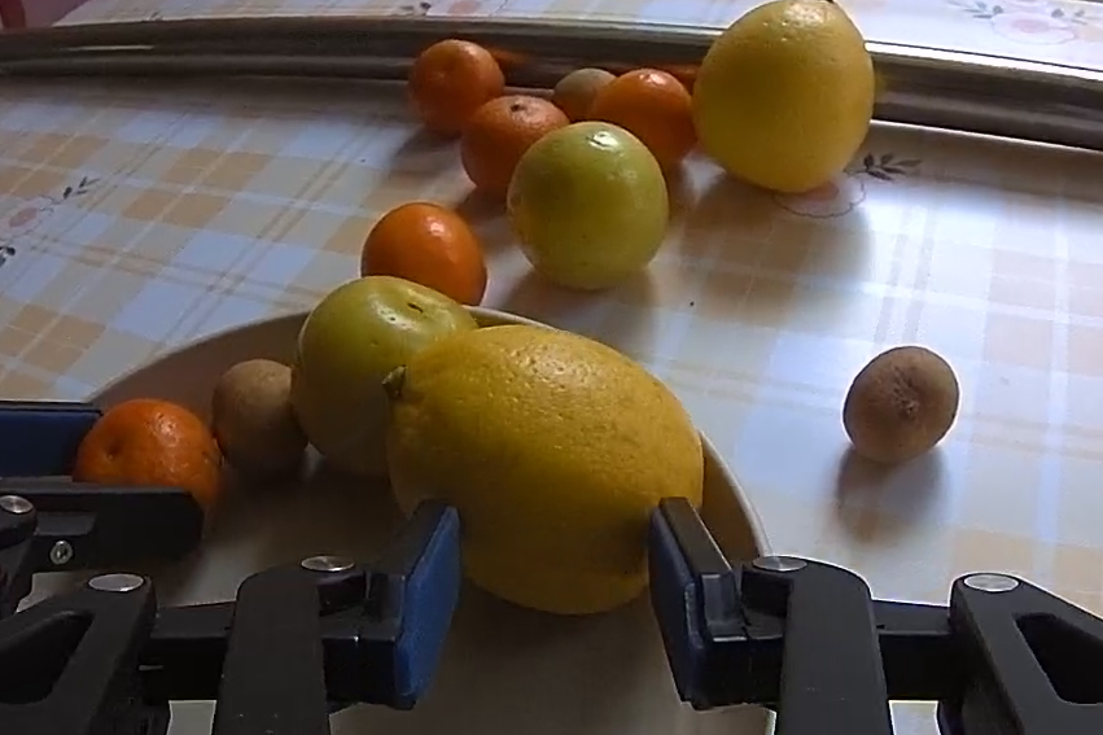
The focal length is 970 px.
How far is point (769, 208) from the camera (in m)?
0.32
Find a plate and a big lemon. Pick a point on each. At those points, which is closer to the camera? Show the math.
Plate: at (530, 700), depth ≈ 19.4 cm
Big lemon: at (782, 97), depth ≈ 28.6 cm
Depths: 19.4 < 28.6
Answer: plate
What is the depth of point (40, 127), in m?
0.46
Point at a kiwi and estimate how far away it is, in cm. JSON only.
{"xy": [897, 407], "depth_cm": 22.0}
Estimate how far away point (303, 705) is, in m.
0.07
